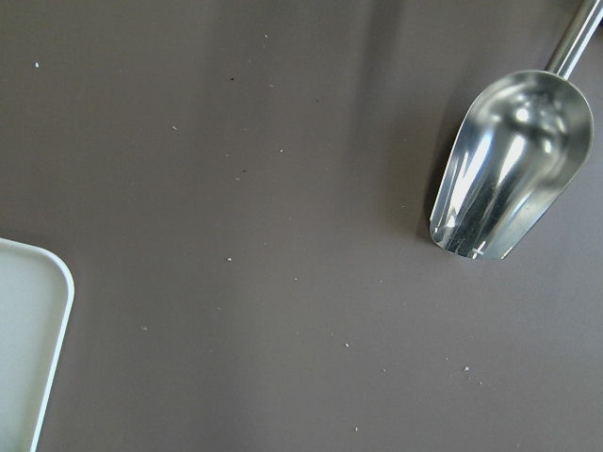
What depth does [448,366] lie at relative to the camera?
0.363 metres

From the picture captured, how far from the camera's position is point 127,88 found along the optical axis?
341mm

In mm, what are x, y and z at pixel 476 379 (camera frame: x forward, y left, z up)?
(364, -145, -129)

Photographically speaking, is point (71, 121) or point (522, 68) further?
point (522, 68)

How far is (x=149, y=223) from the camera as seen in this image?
344mm

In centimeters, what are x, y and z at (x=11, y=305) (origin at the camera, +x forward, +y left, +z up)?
(33.5, 22.5, -6.3)

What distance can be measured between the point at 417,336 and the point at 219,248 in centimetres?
17.9

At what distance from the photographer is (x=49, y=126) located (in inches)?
13.29

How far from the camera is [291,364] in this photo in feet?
1.160

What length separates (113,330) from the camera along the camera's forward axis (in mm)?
343

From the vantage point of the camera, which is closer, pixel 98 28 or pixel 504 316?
pixel 98 28

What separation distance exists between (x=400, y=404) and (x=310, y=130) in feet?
0.779

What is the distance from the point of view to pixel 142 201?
1.127 feet

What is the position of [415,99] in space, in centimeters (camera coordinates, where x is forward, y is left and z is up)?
(35.7, -9.2, 10.3)

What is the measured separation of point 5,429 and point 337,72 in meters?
0.385

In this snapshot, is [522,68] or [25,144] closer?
[25,144]

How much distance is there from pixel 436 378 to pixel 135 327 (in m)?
0.249

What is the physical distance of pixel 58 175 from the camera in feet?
1.111

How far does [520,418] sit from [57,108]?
45.4 centimetres

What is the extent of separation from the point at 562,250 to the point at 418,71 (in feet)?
0.637

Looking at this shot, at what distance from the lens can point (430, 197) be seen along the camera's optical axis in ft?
1.180
